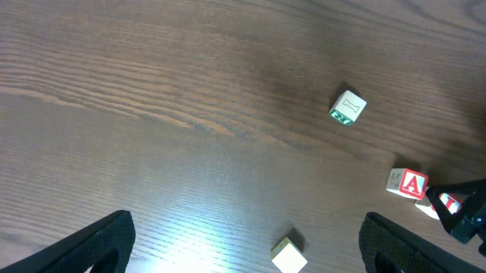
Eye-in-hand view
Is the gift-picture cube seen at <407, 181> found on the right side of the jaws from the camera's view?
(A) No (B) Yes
(B) Yes
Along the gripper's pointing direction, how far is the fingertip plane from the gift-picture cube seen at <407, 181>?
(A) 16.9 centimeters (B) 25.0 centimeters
(A) 16.9 centimeters
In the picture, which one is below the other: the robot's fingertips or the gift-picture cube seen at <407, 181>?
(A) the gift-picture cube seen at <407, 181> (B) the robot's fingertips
(B) the robot's fingertips
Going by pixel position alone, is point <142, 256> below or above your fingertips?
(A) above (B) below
(B) below
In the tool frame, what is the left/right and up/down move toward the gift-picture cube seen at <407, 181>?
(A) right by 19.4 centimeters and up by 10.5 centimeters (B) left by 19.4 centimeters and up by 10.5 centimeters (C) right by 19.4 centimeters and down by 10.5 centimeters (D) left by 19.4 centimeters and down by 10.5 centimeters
(C) right by 19.4 centimeters and down by 10.5 centimeters
